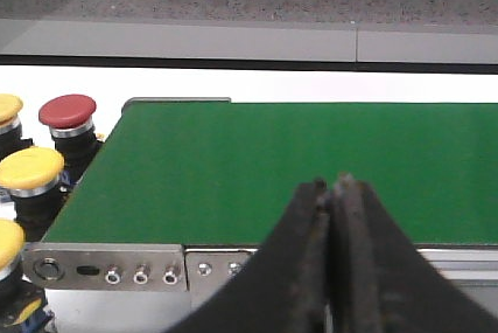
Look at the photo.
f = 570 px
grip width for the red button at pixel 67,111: 0.035 metres
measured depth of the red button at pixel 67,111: 0.397 metres
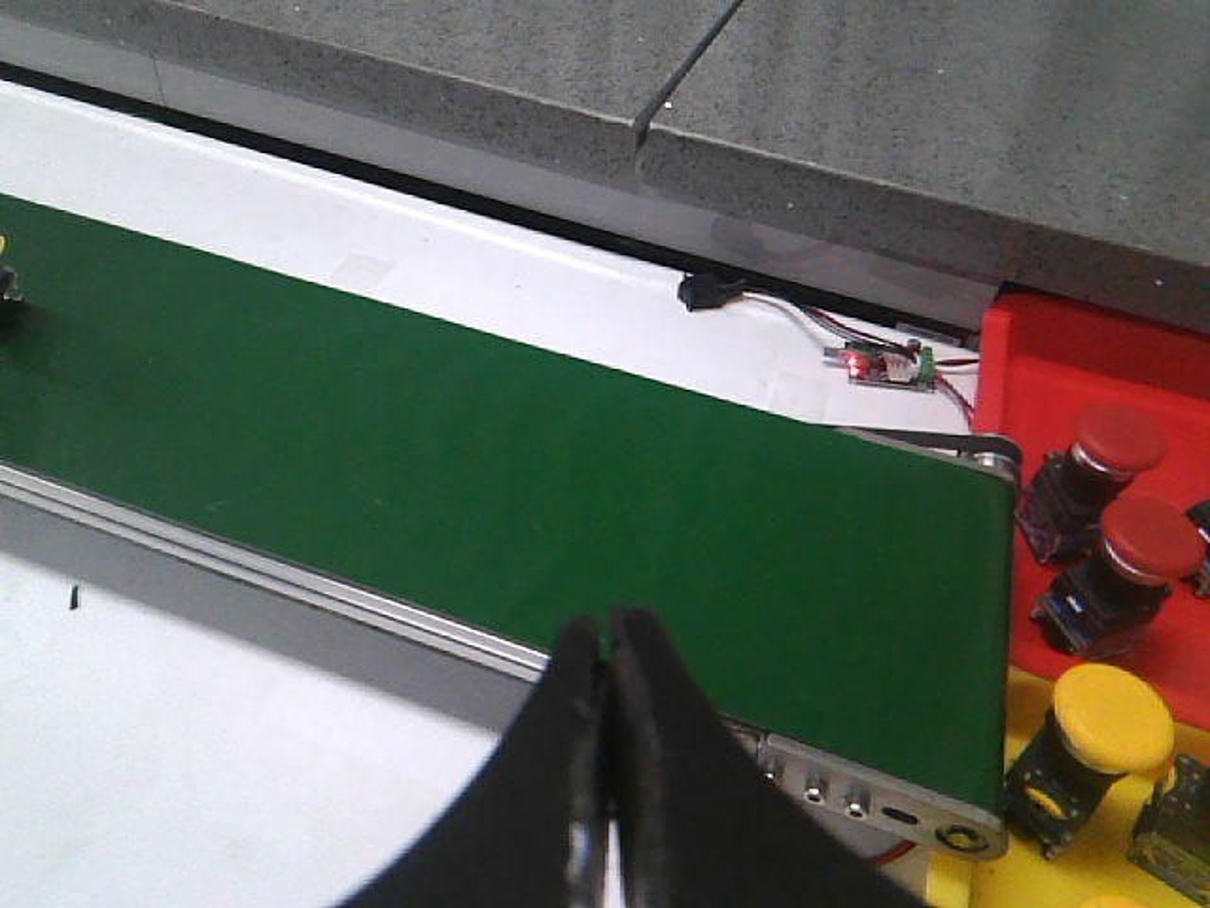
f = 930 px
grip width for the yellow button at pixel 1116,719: 0.037 metres
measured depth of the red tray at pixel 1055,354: 0.537 metres
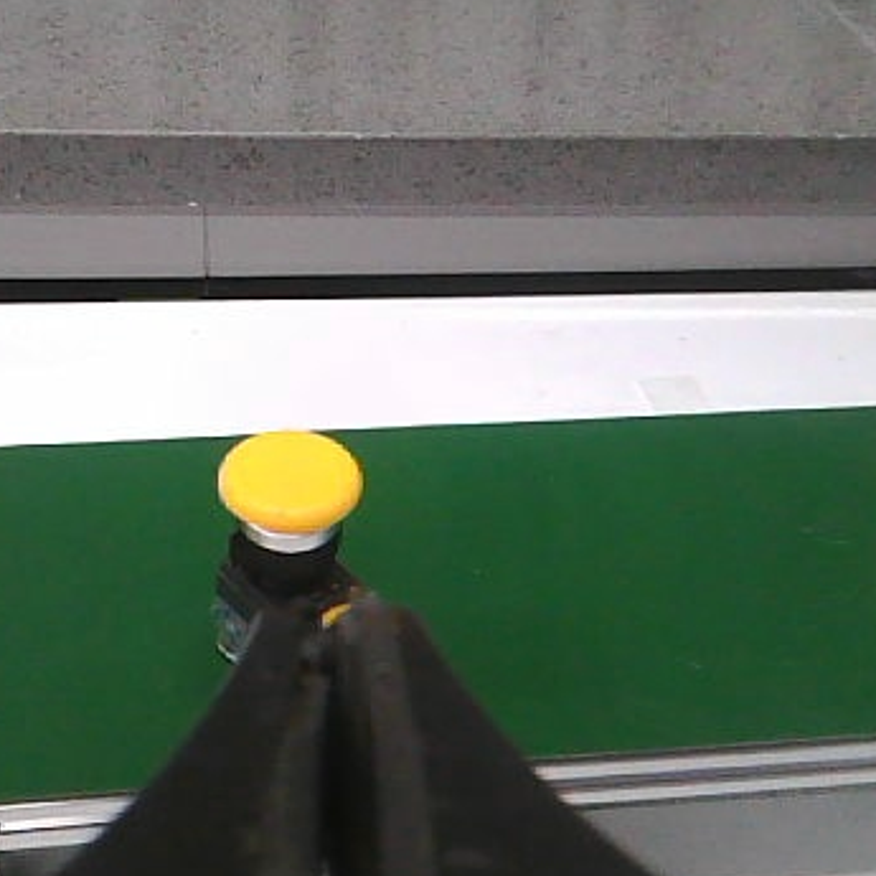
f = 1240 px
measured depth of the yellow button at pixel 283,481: 0.340 metres
